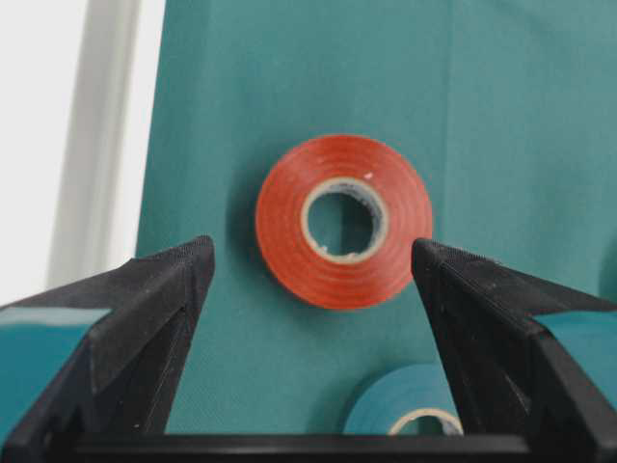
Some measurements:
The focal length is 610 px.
The spot at (491, 13) — depth (centimetres)? Leave out the unit.
30
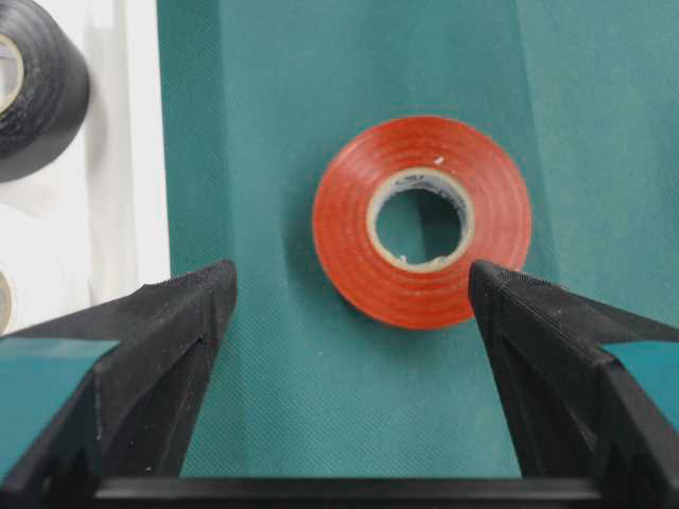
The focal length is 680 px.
The spot at (434, 320) — depth (centimetres)? Leave out the unit.
22
